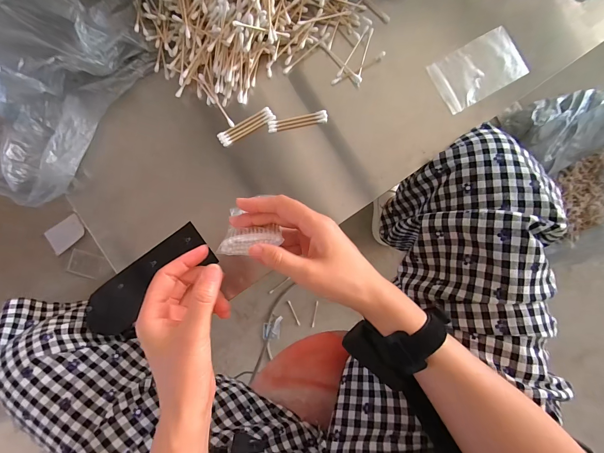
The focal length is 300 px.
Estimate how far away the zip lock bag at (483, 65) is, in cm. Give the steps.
Edges: (437, 91), (516, 47)
True span ~ 10.8 cm
Apparent span = sqrt((516 - 437)**2 + (91 - 47)**2) = 90 px
Distance from the camera = focal length * true span / apparent span = 300 * 10.8 / 90 = 36.0 cm
